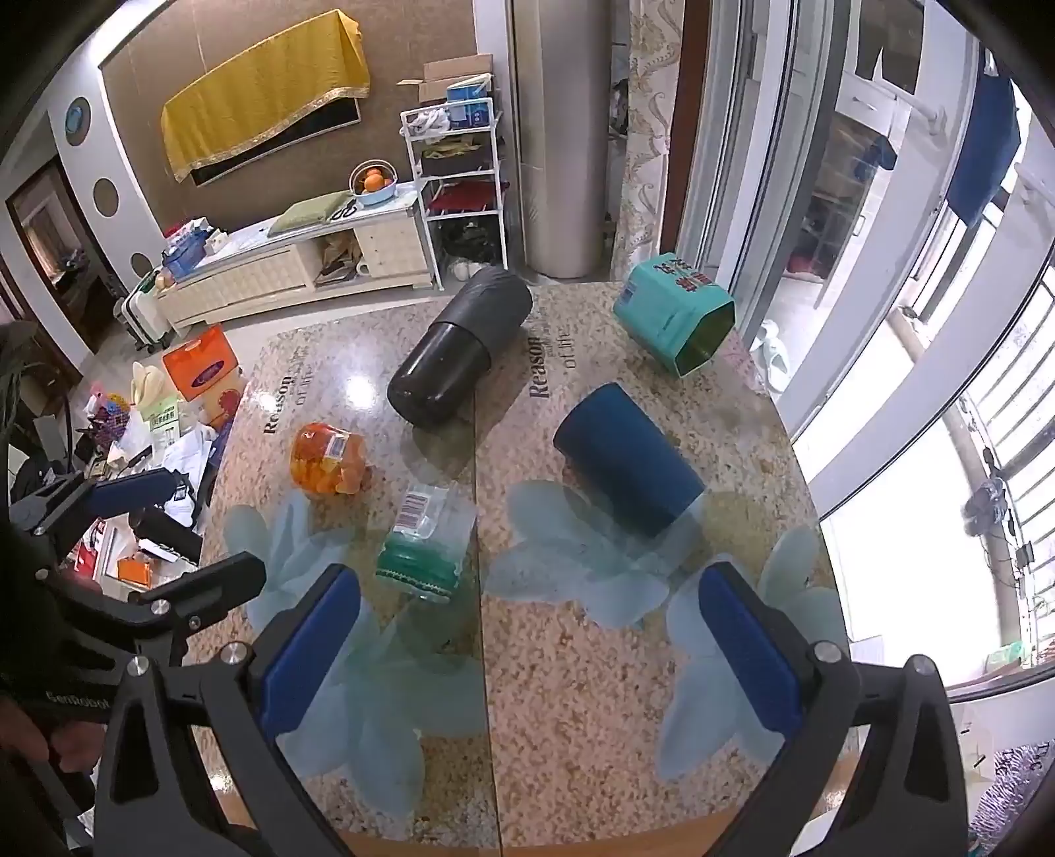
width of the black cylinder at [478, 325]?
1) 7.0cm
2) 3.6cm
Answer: 1) 7.0cm
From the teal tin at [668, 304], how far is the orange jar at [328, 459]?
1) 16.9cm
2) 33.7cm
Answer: 2) 33.7cm
